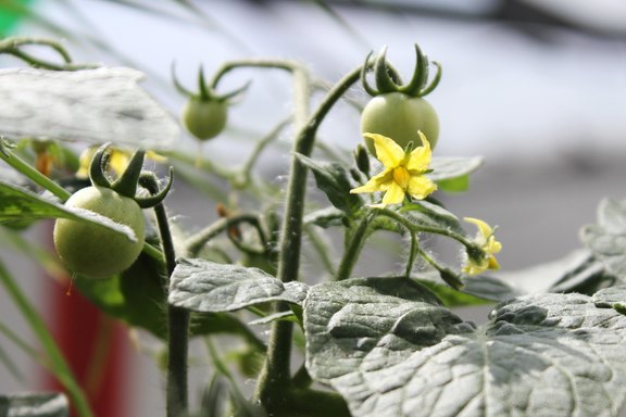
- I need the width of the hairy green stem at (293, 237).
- 0.6 cm
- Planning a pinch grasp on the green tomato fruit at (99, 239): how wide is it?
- 2.3 cm
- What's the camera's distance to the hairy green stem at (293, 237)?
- 38.8 cm
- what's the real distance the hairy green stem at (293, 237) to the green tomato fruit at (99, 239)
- 6.2 cm
